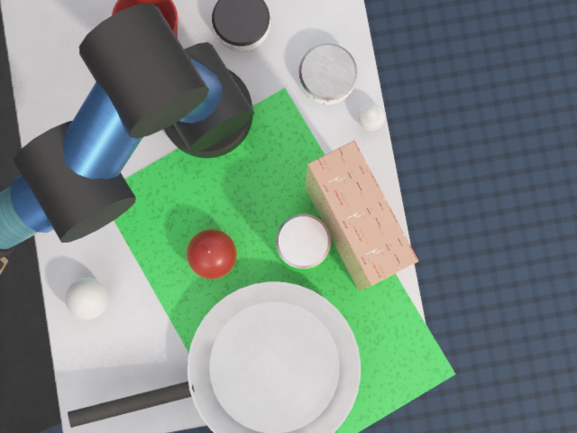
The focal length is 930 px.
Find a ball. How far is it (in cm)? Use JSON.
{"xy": [87, 299], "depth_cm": 128.2}
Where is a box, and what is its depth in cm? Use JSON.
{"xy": [358, 216], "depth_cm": 114.1}
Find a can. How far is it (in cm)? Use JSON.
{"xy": [241, 23], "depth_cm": 134.9}
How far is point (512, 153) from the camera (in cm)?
225.7
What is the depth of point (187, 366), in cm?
133.0
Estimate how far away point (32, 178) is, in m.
1.08
